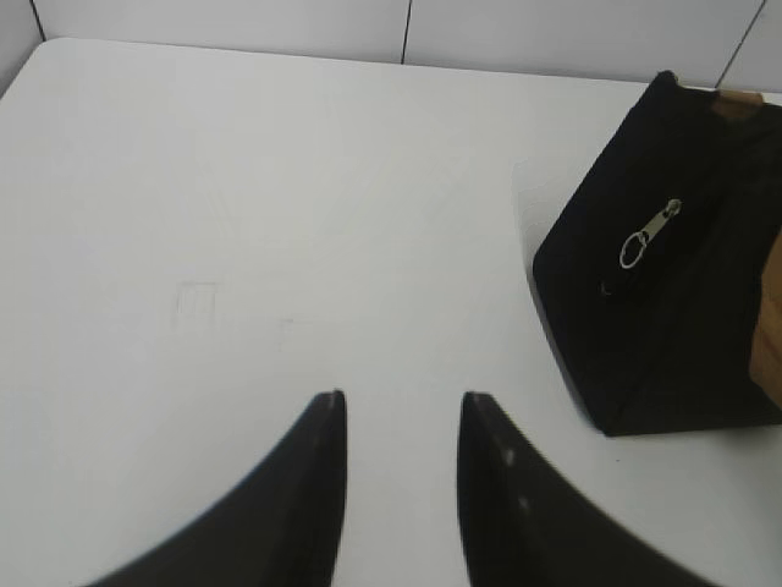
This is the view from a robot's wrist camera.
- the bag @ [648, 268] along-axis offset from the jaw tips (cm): 22
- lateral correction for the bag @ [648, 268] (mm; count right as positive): +141
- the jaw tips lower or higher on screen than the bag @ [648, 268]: lower
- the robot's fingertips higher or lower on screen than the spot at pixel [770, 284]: lower
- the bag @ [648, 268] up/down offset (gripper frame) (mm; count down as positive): +43
